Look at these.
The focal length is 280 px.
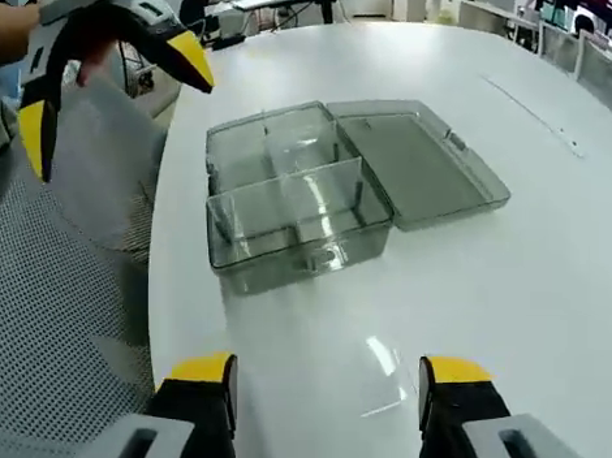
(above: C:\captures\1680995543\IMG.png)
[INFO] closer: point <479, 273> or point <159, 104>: Point <479, 273>
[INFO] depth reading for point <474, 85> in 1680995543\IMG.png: 377 mm
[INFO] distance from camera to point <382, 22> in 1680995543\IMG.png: 698 mm
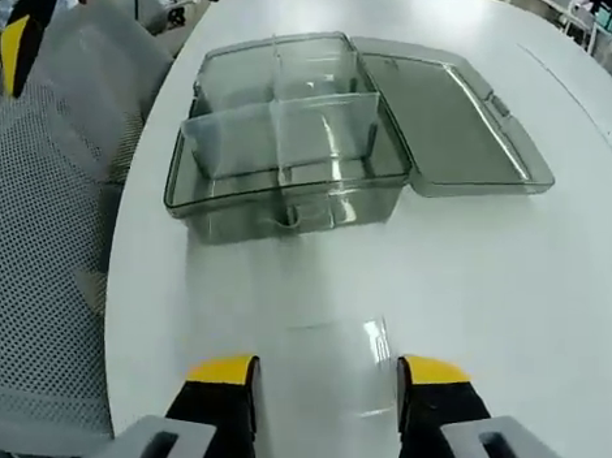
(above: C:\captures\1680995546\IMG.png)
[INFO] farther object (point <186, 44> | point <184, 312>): Point <186, 44>
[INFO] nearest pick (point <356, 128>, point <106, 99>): Point <356, 128>
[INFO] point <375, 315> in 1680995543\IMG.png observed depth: 172 mm
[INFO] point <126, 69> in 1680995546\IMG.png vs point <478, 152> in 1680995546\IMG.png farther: Point <126, 69> in 1680995546\IMG.png
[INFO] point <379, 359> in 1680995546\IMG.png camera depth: 121 mm
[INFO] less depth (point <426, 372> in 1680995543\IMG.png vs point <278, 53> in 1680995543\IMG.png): Point <426, 372> in 1680995543\IMG.png
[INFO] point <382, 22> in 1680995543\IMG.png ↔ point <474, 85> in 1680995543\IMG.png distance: 536 mm
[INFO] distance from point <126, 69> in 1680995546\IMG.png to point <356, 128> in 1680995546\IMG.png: 296 mm
